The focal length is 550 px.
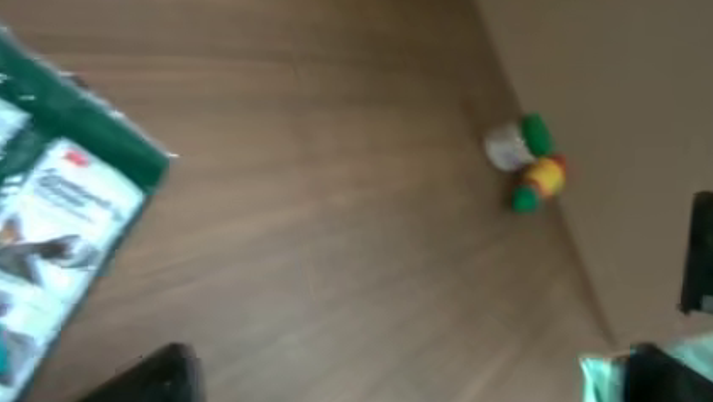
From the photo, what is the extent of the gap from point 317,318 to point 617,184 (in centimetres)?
65.0

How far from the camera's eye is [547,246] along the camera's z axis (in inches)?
33.30

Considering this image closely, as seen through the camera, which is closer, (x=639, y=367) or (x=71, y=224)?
(x=639, y=367)

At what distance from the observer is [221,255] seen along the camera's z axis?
1.361ft

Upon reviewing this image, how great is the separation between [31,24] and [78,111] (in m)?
0.064

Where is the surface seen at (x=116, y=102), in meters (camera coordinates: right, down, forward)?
(-0.163, -0.068, 0.391)

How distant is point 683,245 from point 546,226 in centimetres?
23.0

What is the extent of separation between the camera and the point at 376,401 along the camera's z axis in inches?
18.91

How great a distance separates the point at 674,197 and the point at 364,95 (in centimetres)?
57.1

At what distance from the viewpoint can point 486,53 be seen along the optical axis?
0.912 metres

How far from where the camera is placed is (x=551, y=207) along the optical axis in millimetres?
907

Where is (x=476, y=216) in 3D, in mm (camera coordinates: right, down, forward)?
(158, 20, 709)

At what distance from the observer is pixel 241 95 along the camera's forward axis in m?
0.477

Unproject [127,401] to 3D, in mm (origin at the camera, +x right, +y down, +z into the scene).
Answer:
(-30, 26, 77)

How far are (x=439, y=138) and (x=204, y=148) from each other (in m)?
0.352

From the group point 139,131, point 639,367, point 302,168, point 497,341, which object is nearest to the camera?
point 639,367

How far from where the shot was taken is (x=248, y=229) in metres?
0.439

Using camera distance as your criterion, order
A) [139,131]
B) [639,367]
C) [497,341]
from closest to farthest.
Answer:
[639,367] → [139,131] → [497,341]

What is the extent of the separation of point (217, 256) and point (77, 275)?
0.337 feet

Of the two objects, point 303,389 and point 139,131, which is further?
point 303,389

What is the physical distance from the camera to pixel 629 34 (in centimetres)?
83.1

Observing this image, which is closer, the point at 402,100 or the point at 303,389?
the point at 303,389

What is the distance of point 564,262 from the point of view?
879 mm
